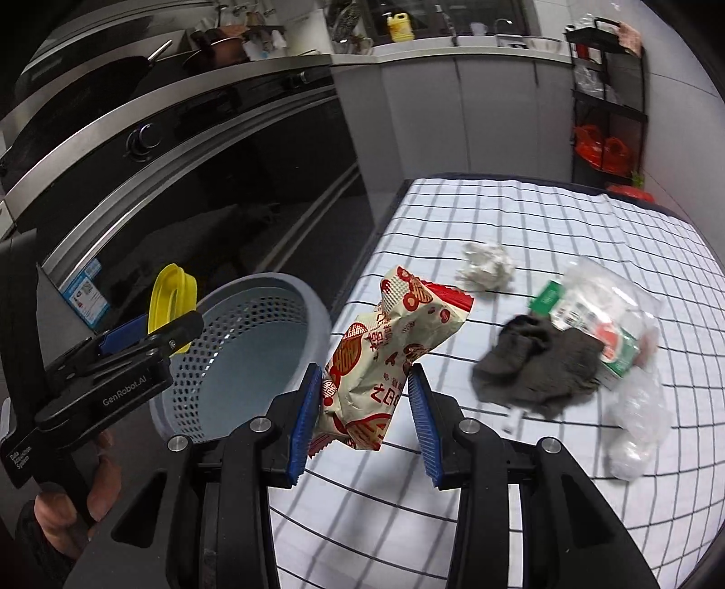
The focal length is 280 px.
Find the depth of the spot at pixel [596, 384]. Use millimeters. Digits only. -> 168
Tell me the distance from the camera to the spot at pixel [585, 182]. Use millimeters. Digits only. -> 892
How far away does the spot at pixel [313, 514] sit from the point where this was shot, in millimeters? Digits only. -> 177
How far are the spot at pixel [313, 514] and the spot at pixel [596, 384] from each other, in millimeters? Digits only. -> 259
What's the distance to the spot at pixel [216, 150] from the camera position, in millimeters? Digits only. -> 389
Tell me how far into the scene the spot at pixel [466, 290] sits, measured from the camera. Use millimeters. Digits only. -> 297
